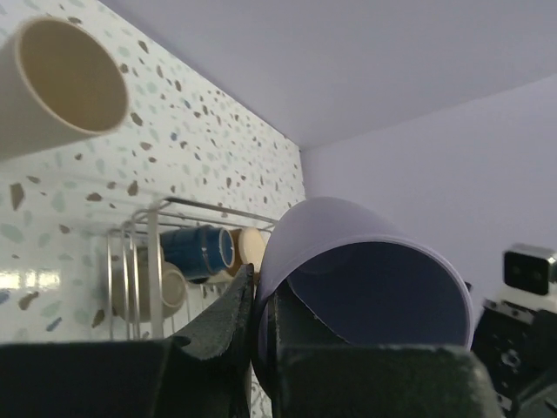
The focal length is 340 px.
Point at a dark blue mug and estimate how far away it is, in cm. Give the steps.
Location: (202, 250)
Endpoints: (194, 227), (202, 277)
Span in pixels = sqrt((202 - 194)**2 + (277 - 227)**2) = 51 px
Real span ~ 6.0 cm
Distance from the camera = focal length * real span / span in pixels = 340 * 6.0 / 51 = 40.0 cm
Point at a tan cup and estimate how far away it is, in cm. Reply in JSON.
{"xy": [63, 86], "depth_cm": 29.3}
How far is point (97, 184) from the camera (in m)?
0.393
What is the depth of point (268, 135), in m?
0.854
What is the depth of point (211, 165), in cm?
60.5
